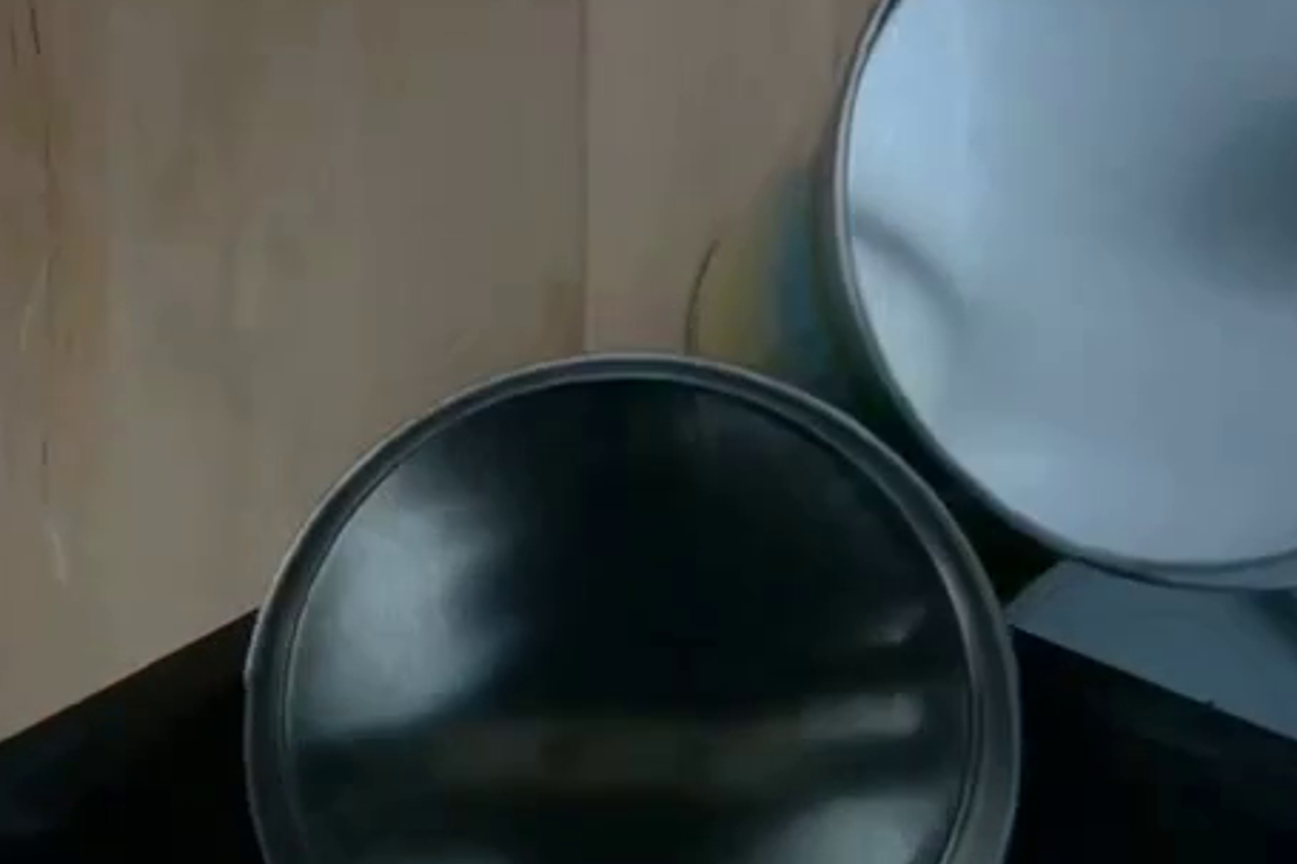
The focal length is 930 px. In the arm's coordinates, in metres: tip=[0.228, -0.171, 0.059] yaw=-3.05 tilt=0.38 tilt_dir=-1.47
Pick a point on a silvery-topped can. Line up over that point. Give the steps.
Silvery-topped can: at (637, 674)
Where the gripper would land: (627, 647)
Offset right in the picture: about -0.001 m
Offset up in the picture: about 0.002 m
Picture right, in the arm's axes = (cos(yaw), sin(yaw)) = (cos(-3.05), sin(-3.05)) = (-0.996, -0.091)
Picture up, in the arm's axes = (-sin(yaw), cos(yaw)) = (0.091, -0.996)
Move = offset right * picture right + offset up * picture up = -0.001 * (-0.996, -0.091) + 0.002 * (0.091, -0.996) = (0.001, -0.002) m
Target = tip + move = (0.228, -0.171) + (0.001, -0.002) = (0.229, -0.173) m
Distance to move = sqrt(0.001^2 + (-0.002)^2) = 0.002 m
Lined up already (within 0.02 m)? 0.002 < 0.02, so yes
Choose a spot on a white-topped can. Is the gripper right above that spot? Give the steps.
White-topped can: at (1164, 249)
Where the gripper would land: (627, 647)
Offset right in the picture: about 0.043 m
Offset up in the picture: about 0.037 m
Picture right, in the arm's axes = (cos(yaw), sin(yaw)) = (cos(-3.05), sin(-3.05)) = (-0.996, -0.091)
Picture up, in the arm's axes = (-sin(yaw), cos(yaw)) = (0.091, -0.996)
Move = offset right * picture right + offset up * picture up = 0.043 * (-0.996, -0.091) + 0.037 * (0.091, -0.996) = (-0.039, -0.041) m
Target = tip + move = (0.228, -0.171) + (-0.039, -0.041) = (0.189, -0.212) m
Distance to move = sqrt((-0.039)^2 + (-0.041)^2) = 0.057 m
Lined up (within 0.02 m)? 0.057 >= 0.02, so no
